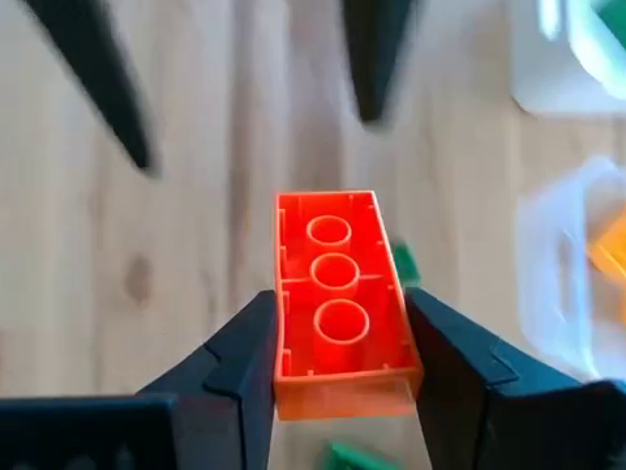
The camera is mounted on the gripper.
depth from camera for pixel (110,144)
a) 61.2 centimeters
b) 30.9 centimeters
c) 15.6 centimeters

b)

What's the depth to the red studded block at (339,300)?
a) 6.2 centimeters
b) 23.9 centimeters
c) 9.7 centimeters
d) 15.2 centimeters

c)

Checking: how far is pixel (374,226) from my camera right now?
a) 11.6 centimeters
b) 24.9 centimeters

a)

